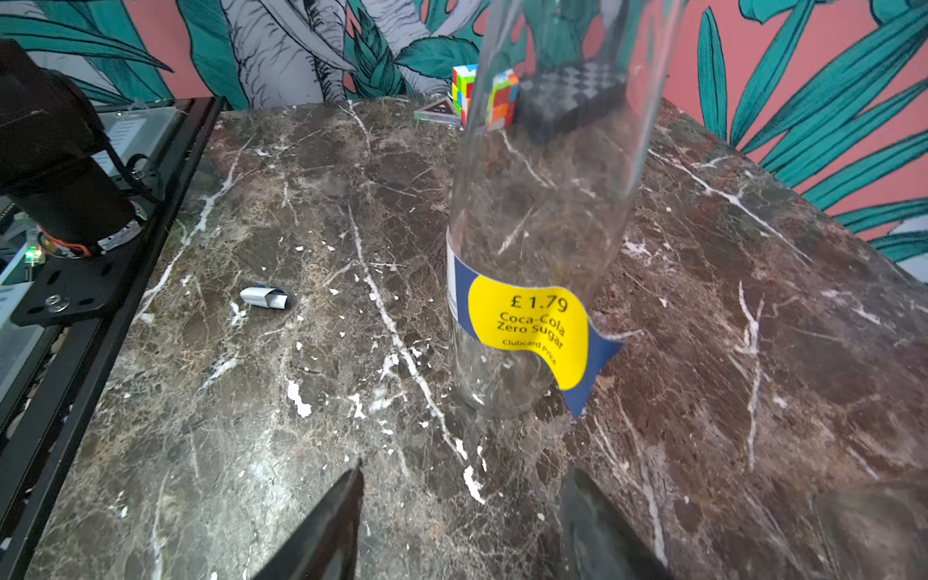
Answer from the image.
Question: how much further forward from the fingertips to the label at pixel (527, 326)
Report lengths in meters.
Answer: 0.061m

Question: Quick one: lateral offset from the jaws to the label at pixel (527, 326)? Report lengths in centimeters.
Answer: right 2.9cm

